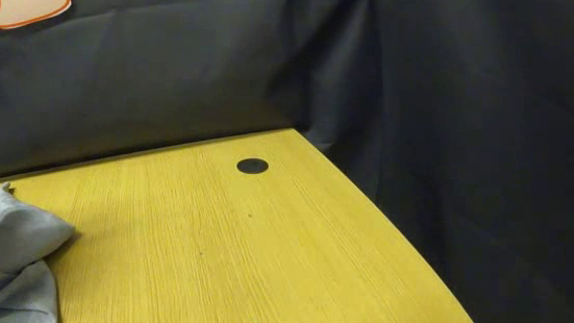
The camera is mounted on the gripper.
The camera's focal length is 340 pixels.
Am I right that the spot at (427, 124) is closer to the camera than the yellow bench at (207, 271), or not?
No

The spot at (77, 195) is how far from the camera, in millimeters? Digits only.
484

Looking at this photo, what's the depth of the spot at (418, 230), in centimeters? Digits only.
79.3

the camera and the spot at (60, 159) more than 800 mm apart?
No

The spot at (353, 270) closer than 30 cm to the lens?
No

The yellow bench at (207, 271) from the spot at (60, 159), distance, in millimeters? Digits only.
451

